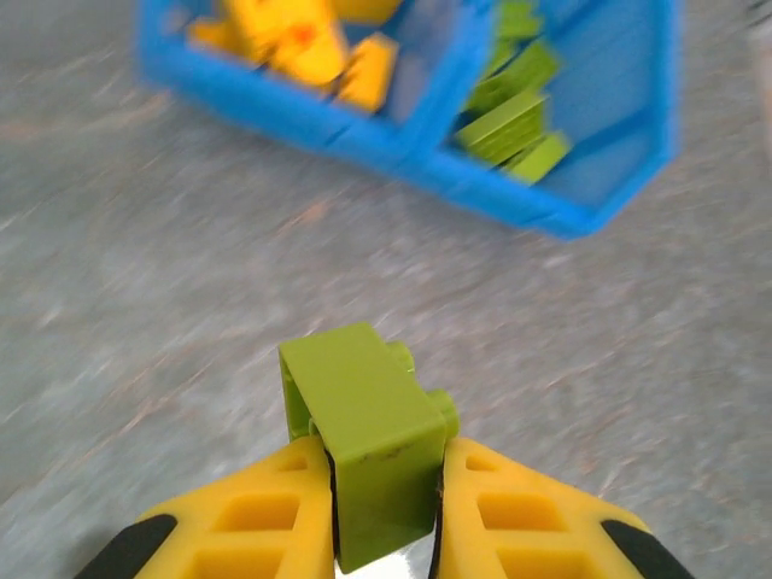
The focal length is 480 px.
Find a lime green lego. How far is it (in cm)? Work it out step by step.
Position in the image: (352, 391)
Edges: (336, 329), (417, 539)
Span in the image = √((417 − 336)² + (539 − 329)²) = 225 px
Actual span ≈ 4.4 cm
Distance from the camera = focal length × actual span / span in the image = 480 × 4.4 / 225 = 9.4 cm
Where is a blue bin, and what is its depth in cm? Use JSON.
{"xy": [615, 91], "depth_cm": 33.7}
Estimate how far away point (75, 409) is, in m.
0.242
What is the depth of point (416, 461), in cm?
8.0
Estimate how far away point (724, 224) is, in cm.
49.4
